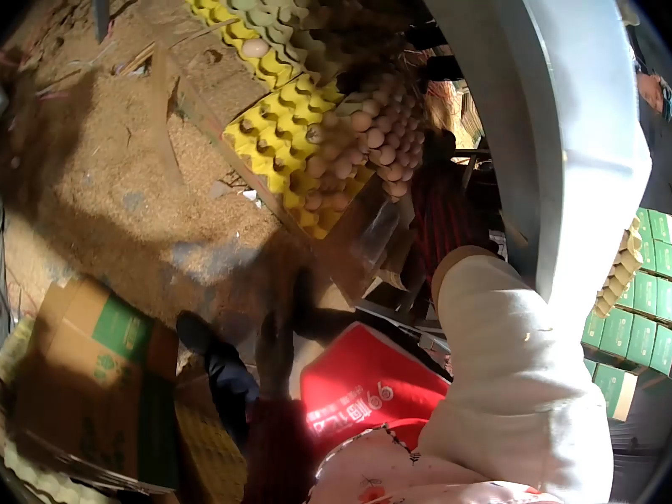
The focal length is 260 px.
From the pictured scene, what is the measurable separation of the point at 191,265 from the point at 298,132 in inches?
20.12

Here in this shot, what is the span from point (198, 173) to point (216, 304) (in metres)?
0.42

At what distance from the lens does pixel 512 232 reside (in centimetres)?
19.9

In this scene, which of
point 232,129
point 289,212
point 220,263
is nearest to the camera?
point 232,129

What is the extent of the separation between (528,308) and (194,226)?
30.46 inches

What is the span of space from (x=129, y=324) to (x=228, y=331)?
0.35 m

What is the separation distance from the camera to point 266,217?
80.0 cm

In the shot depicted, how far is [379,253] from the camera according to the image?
0.69 metres

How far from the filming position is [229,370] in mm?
581

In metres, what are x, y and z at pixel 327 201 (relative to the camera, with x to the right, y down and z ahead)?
(-0.018, -0.103, 0.523)

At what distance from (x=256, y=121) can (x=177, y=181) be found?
0.38 metres

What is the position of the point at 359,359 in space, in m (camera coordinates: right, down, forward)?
(0.052, 0.235, 0.528)

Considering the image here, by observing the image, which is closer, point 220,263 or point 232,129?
point 232,129

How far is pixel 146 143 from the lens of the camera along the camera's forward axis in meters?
0.52

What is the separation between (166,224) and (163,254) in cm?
8.7

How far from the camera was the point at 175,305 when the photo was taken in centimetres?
65.5

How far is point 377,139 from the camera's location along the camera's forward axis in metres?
0.49

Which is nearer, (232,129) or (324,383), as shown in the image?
(232,129)

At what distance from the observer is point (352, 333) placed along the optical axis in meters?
0.54

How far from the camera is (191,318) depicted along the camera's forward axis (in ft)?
2.28

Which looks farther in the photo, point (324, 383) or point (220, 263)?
point (220, 263)

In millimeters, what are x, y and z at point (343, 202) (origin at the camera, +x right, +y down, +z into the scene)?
(15, -104, 533)

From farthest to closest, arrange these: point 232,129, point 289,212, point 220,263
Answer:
1. point 220,263
2. point 289,212
3. point 232,129
